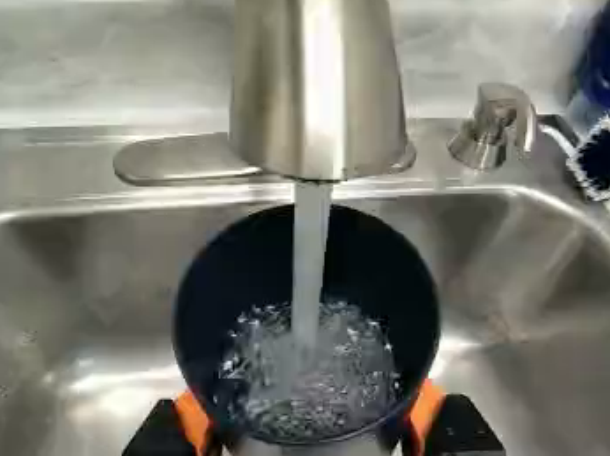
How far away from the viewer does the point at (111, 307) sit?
400 mm
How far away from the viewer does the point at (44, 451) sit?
365 mm
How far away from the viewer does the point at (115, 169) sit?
362 mm
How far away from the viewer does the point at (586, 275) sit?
361 mm
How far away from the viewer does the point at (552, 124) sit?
459 mm
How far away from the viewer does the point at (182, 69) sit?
403 mm
